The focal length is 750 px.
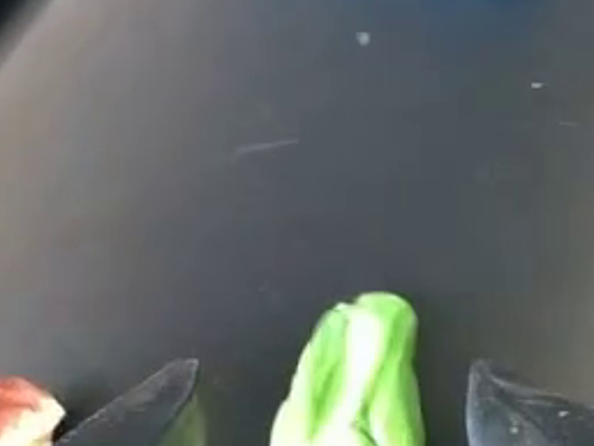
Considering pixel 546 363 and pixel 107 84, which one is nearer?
pixel 546 363

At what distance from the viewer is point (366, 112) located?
15.2 cm

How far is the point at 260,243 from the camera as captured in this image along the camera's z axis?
149 mm

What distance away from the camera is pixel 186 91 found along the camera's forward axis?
0.532 feet

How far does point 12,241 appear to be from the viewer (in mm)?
161

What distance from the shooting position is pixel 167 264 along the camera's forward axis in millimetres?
152

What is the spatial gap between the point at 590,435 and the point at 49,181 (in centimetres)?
12.4

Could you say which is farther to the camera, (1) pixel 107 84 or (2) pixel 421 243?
(1) pixel 107 84

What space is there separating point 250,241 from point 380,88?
4.0 cm

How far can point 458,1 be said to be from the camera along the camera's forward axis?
0.509 feet

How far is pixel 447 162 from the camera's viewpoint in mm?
146

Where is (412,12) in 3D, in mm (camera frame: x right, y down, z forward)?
(23, -43, 157)

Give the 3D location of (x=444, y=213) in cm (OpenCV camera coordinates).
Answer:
(2.8, -0.2, 14.3)

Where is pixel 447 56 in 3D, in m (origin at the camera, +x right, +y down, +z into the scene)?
(0.030, -0.033, 0.152)

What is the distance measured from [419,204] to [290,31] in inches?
1.87

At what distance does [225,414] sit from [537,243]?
0.066m

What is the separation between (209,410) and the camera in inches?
5.56

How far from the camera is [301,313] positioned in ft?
0.469

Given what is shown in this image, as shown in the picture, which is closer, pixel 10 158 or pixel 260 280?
pixel 260 280

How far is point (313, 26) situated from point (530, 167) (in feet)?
0.177

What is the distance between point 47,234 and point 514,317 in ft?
0.318
